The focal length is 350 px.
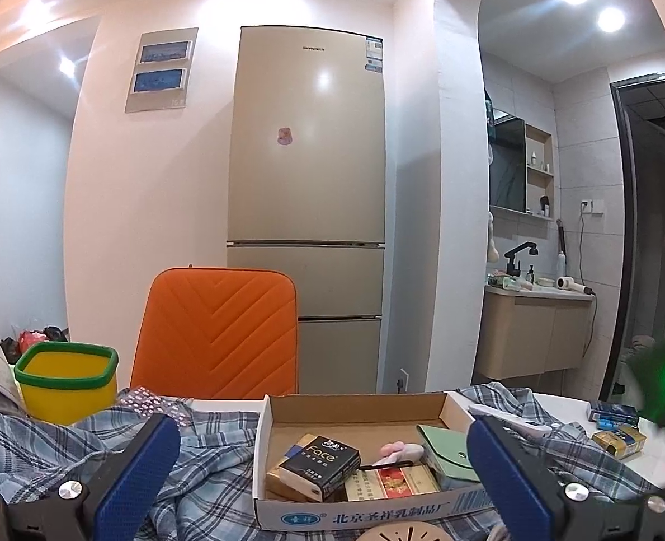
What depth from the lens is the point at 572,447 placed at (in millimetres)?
284

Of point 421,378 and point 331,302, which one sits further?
point 421,378

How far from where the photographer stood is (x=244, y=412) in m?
0.426

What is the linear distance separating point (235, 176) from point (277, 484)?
37.90 inches

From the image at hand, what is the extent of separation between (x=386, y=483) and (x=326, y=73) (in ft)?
3.973

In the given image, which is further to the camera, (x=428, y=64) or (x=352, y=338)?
(x=428, y=64)

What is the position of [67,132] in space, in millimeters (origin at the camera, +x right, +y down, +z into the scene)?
(-2692, -1560, 2572)

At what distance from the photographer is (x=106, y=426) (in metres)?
0.297

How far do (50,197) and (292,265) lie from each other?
3.029m

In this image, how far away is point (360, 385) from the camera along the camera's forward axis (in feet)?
3.927

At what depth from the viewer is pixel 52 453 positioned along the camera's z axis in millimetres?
169

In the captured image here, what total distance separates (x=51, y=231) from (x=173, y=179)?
2218mm

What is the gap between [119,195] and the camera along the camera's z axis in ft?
4.670

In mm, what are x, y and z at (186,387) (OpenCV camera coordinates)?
(-311, 242, 652)

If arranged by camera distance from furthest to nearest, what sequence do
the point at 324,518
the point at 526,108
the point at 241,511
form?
1. the point at 526,108
2. the point at 241,511
3. the point at 324,518

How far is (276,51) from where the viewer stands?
1.034 metres

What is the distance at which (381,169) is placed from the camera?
1.155m

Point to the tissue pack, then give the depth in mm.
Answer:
(319,461), 268 mm
